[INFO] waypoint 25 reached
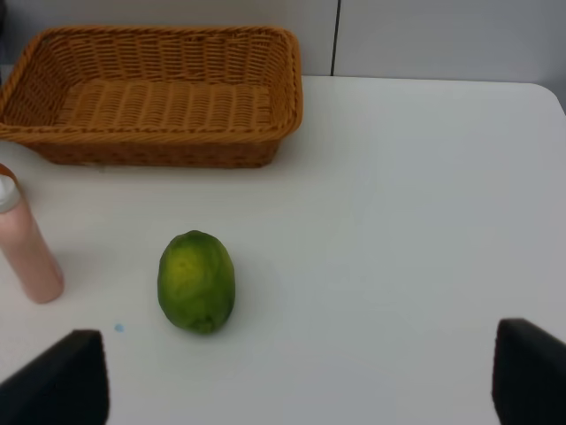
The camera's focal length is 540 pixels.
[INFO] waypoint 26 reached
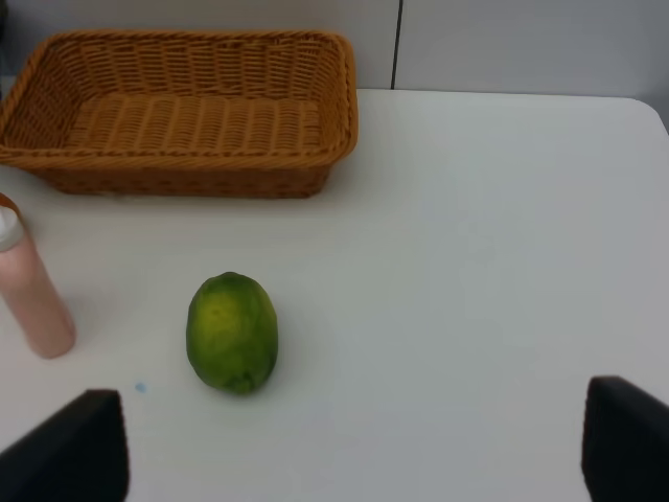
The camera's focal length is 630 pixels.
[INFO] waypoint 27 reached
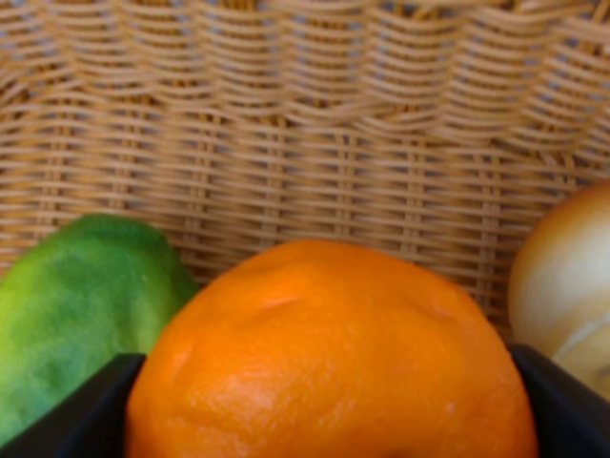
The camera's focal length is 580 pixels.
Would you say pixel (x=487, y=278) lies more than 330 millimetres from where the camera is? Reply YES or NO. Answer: NO
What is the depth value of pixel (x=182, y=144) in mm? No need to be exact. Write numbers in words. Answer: Two hundred thirteen millimetres
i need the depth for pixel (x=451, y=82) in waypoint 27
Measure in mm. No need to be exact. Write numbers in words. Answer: One hundred eighty-six millimetres
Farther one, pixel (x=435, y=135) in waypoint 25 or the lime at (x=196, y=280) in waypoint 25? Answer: Pixel (x=435, y=135) in waypoint 25
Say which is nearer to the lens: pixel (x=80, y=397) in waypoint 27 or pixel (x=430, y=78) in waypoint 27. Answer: Pixel (x=80, y=397) in waypoint 27
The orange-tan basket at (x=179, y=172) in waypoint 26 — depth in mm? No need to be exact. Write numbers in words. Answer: Five hundred fourteen millimetres
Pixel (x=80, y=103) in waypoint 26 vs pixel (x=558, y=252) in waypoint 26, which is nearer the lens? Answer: Pixel (x=558, y=252) in waypoint 26
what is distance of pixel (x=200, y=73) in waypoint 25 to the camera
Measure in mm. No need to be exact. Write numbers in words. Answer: Six hundred forty-five millimetres
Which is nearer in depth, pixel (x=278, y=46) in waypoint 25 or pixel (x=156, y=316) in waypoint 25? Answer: Pixel (x=156, y=316) in waypoint 25
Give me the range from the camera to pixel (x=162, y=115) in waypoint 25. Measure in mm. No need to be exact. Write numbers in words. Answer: Six hundred nine millimetres
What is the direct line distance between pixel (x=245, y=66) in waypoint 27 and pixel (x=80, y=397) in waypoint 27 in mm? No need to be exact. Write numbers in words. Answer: One hundred twenty-seven millimetres
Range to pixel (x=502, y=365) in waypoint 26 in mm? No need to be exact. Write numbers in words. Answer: Four hundred forty-one millimetres
